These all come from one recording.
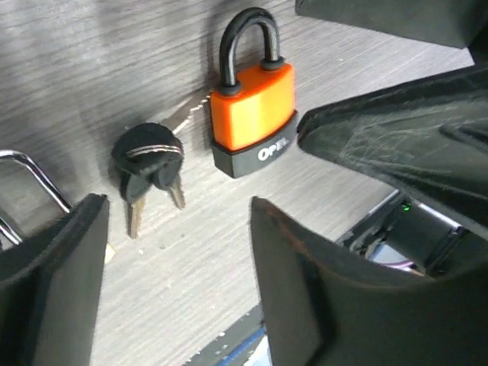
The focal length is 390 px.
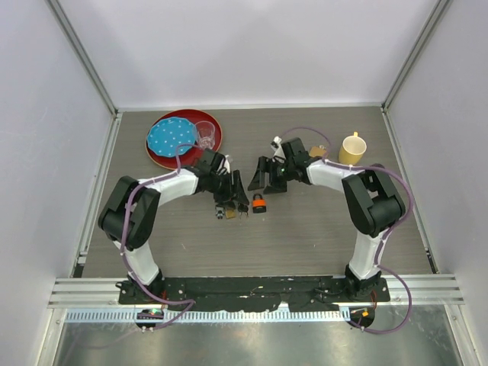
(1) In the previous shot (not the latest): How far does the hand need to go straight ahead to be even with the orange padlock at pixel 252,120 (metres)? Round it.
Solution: 0.04 metres.
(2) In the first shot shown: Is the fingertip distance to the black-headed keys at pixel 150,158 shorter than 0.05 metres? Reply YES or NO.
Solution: YES.
